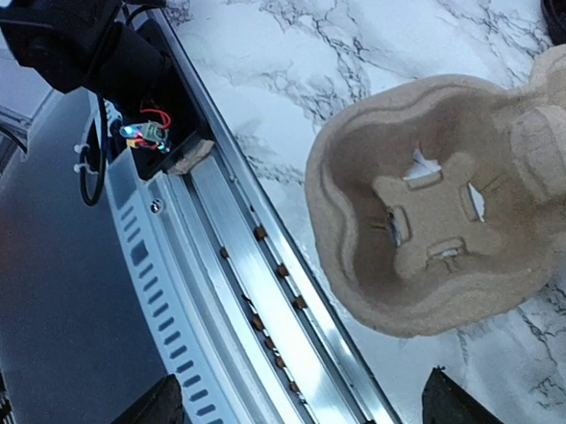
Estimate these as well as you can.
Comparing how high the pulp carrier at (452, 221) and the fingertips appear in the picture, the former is higher.
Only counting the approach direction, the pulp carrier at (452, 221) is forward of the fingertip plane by 8.1cm.
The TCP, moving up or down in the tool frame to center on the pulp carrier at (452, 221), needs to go 2.2cm up.
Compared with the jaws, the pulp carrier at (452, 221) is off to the right.
